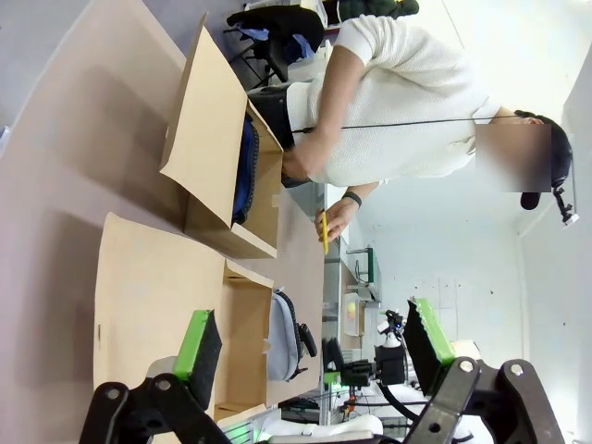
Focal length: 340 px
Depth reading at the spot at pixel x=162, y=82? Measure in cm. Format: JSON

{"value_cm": 56}

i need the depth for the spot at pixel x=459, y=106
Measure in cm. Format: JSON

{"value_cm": 74}

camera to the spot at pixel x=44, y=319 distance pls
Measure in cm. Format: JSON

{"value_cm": 29}

